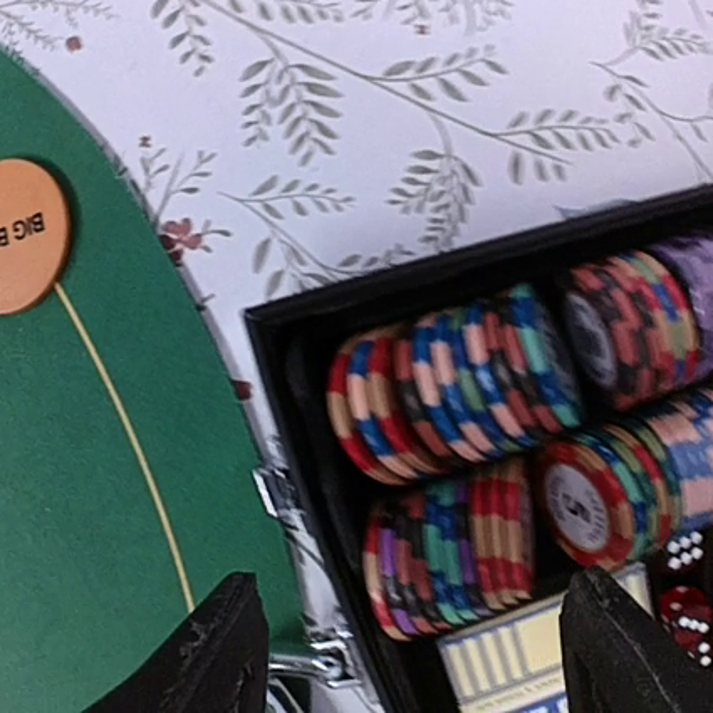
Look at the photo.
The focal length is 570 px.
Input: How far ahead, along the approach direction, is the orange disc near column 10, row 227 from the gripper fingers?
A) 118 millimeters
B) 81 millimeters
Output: B
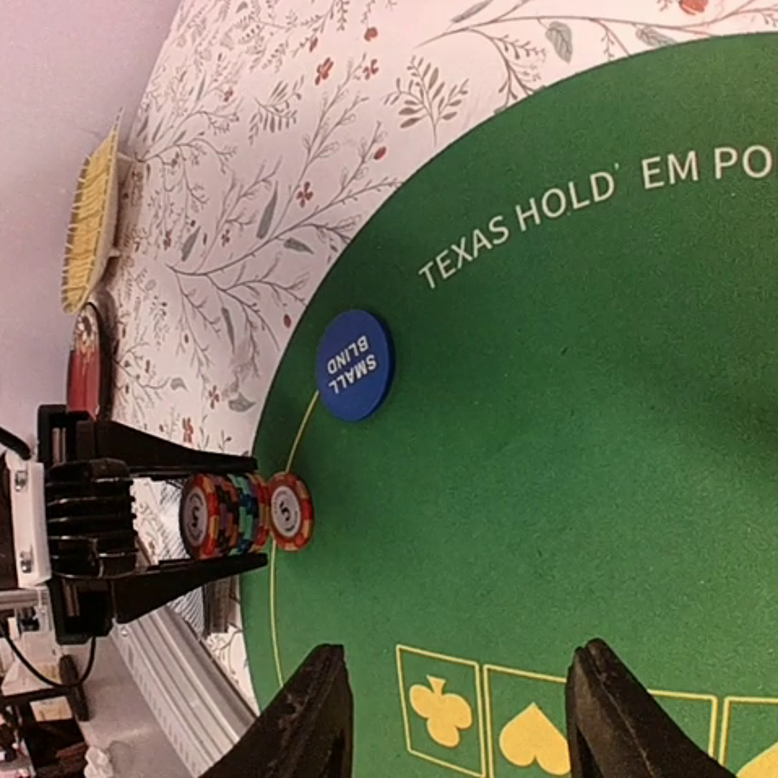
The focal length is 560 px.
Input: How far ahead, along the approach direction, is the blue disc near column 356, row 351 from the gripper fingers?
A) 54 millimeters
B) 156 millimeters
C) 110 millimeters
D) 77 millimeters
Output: B
